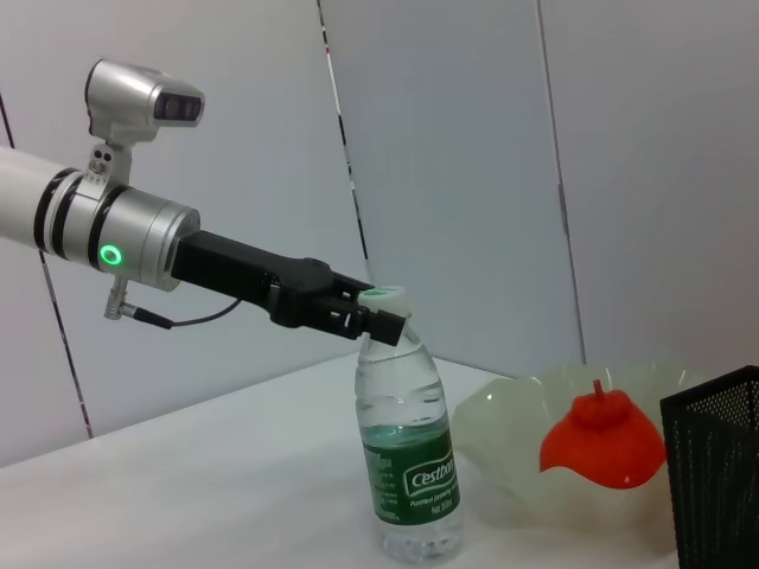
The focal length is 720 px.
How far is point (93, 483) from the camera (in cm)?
72.2
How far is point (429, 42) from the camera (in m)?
0.786
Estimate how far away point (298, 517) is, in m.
0.575
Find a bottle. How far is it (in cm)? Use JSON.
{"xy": [401, 409], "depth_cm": 45.6}
